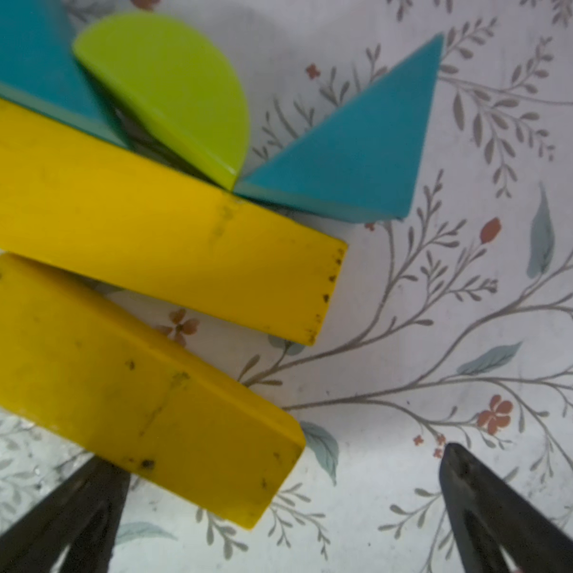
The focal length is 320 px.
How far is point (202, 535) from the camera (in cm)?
10.7
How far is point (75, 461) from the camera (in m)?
0.094
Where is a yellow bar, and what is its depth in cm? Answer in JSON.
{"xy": [42, 347], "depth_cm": 7.5}
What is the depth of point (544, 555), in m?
0.060
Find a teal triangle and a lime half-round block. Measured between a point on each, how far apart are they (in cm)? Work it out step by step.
Teal triangle: at (344, 174), depth: about 7.2 cm
Lime half-round block: at (163, 70), depth: about 6.2 cm
Difference in the image plane: about 4.0 cm
Depth difference = 7.2 - 6.2 = 1.0 cm
Distance = sqrt(difference in the image plane^2 + depth difference^2) = sqrt(4.0^2 + 1.0^2) = 4.1 cm
